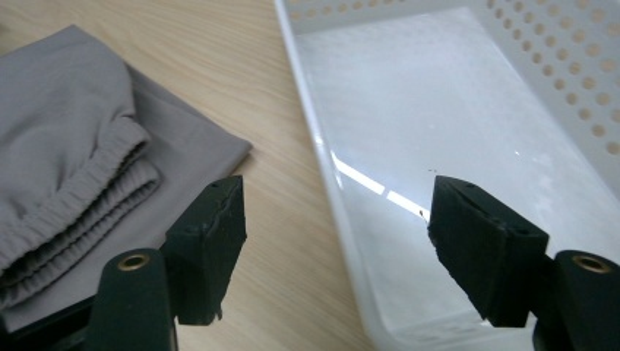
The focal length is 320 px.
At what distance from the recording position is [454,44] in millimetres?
298

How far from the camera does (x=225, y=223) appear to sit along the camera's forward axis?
8.1 cm

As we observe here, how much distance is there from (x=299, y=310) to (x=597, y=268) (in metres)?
0.155

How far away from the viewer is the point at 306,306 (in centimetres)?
19.0

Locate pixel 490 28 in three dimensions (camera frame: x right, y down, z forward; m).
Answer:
(0.173, -0.140, 0.301)

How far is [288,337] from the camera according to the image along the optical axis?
0.598 ft

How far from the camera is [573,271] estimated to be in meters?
0.060

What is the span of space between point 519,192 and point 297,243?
0.160m

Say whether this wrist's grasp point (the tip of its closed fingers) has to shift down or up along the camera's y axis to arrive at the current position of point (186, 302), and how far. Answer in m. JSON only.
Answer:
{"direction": "down", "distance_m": 0.021}

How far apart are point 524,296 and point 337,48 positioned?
0.894 feet

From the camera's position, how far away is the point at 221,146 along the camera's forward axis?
0.774 ft

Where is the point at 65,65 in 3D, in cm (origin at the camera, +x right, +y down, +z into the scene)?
(-20.6, -9.3, 26.6)

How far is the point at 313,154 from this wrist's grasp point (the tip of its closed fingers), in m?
0.132

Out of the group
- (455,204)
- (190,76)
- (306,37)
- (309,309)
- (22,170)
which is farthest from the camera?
(306,37)

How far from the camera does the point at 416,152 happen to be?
0.241 meters

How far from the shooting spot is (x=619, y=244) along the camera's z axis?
0.661 ft

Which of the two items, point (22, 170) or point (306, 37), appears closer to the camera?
point (22, 170)

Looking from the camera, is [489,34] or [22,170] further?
[489,34]

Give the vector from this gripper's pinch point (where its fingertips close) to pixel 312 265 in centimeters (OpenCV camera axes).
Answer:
(-0.7, 5.1, 8.9)

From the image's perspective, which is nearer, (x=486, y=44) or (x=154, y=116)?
(x=154, y=116)

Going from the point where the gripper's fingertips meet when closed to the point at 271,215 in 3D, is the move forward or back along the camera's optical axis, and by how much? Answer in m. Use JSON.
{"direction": "forward", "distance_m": 0.107}

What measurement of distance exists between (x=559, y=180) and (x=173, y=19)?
375mm

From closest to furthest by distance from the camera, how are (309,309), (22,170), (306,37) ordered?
(309,309) → (22,170) → (306,37)

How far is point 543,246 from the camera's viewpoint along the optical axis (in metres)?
0.066

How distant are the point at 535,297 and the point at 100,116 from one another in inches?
11.17

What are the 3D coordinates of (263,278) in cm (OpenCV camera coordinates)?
(-2.9, 6.5, 19.9)
